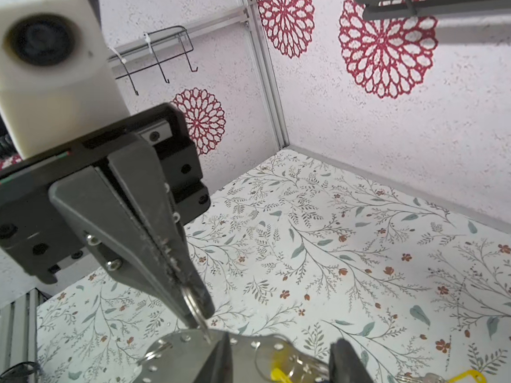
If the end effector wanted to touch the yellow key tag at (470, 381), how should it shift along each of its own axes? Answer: Right: 21.8 cm, down: 25.4 cm and forward: 14.7 cm.
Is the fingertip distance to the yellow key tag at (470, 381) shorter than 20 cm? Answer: No.
